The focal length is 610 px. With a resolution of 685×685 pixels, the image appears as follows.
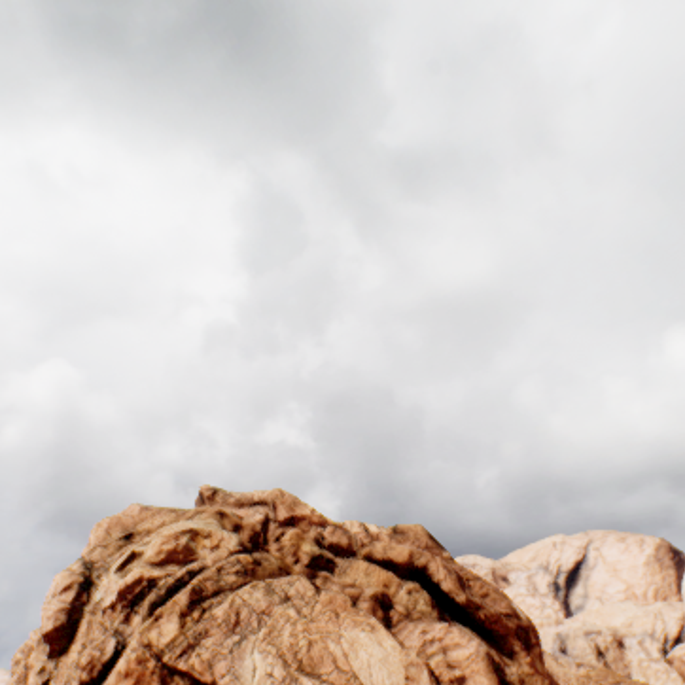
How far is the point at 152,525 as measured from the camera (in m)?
36.0

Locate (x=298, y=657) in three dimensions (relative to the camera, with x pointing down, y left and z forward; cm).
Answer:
(1525, 210, 2801)

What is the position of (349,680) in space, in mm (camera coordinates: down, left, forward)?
(16220, -296, 27826)

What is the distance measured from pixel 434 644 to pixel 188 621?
13342mm

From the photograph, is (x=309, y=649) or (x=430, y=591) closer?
(x=309, y=649)

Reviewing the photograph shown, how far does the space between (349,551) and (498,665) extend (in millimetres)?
10659

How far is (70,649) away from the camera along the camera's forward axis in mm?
29362

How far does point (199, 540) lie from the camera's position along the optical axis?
109ft

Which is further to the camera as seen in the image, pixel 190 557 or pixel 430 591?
pixel 430 591

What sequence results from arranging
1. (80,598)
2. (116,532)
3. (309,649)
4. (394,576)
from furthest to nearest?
(394,576) → (116,532) → (80,598) → (309,649)

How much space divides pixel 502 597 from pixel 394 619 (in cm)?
1393

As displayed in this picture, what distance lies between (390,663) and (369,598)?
552cm

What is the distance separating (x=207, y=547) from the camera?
1304 inches

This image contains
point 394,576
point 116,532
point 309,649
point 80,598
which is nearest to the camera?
point 309,649

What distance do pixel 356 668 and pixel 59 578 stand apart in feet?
52.0

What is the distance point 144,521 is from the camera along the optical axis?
36.7 m

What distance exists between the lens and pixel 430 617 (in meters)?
35.6

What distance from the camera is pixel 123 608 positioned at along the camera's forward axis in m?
29.1

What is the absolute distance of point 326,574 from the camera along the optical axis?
36136 millimetres

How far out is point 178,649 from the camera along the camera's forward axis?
27.6 meters

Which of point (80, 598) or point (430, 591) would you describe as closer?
point (80, 598)

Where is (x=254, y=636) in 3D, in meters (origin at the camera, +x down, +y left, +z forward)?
(14.55, 4.21, 28.58)

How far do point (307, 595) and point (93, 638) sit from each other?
10.6 metres
